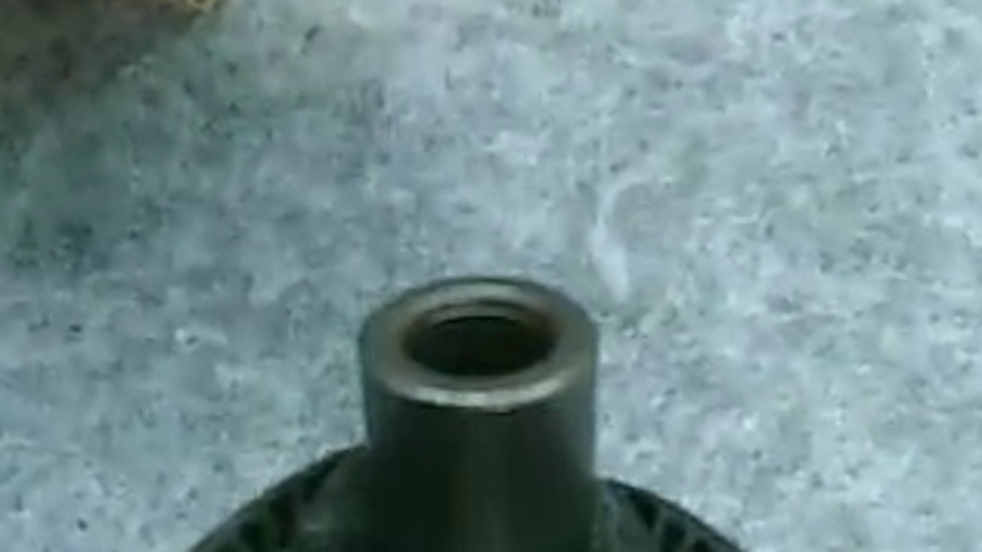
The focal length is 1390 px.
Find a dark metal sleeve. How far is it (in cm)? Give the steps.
Pixel: (478, 488)
Edges: (363, 510), (599, 510)
Span in the image = 599 − 363 = 236 px
Physical span ≈ 1.9 cm
Distance from the camera = focal length × physical span ÷ span in the image = 1390 × 1.9 ÷ 236 = 11.2 cm
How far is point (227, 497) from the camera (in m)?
0.17
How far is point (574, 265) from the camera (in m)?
0.17
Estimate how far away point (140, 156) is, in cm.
17.8
